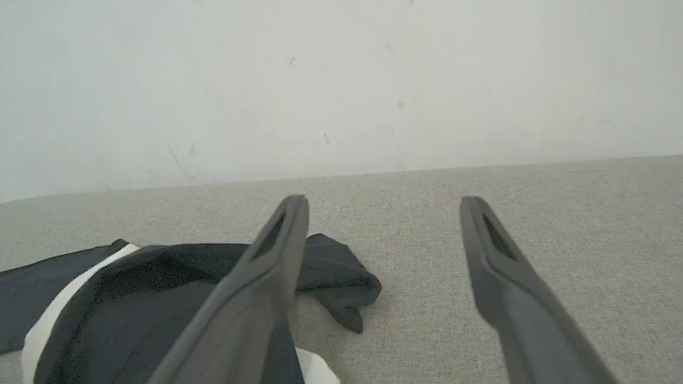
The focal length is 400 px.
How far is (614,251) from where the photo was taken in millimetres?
307

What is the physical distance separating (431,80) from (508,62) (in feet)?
0.37

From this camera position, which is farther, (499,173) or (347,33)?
(347,33)

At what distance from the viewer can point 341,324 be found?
0.933 feet

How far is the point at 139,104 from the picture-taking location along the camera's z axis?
65.1 cm

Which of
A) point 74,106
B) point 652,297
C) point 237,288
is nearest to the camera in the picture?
point 237,288

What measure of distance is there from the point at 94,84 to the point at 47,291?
15.58 inches

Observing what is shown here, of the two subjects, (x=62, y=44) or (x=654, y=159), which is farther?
(x=62, y=44)

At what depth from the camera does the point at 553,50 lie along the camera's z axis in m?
0.51

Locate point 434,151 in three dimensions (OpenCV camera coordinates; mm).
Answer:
(148, -65, 622)

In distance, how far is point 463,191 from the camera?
0.42 metres

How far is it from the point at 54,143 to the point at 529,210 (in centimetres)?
76.4

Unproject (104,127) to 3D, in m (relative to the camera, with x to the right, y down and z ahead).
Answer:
(-0.390, -0.108, 0.685)

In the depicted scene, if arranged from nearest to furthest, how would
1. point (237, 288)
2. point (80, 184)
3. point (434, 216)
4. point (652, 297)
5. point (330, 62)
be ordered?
point (237, 288)
point (652, 297)
point (434, 216)
point (330, 62)
point (80, 184)

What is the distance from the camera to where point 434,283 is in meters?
0.31

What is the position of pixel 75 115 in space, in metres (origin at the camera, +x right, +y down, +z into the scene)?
(-0.435, -0.126, 0.681)

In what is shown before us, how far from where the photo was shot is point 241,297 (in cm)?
8.1

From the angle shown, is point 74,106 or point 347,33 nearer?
point 347,33

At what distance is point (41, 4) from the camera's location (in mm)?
581

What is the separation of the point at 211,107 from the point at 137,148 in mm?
165

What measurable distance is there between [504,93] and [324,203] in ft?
1.05

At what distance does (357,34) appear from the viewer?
1.759 feet

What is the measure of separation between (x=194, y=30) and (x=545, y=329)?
613 millimetres
